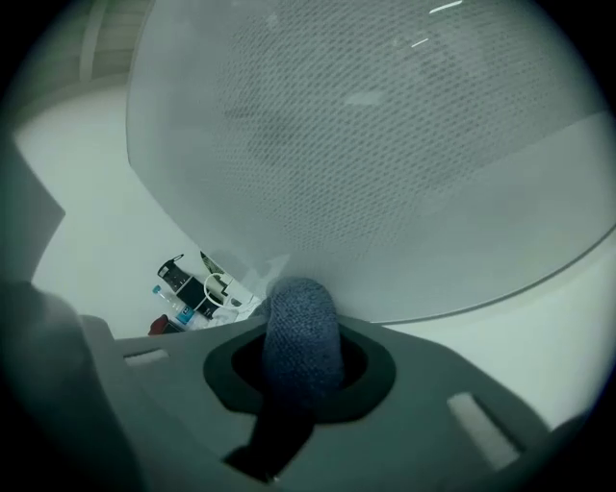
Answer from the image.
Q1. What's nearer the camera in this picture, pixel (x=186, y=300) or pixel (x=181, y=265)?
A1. pixel (x=186, y=300)

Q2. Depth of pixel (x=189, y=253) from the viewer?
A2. ~50.4cm

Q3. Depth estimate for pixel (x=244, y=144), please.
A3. ~5.9cm

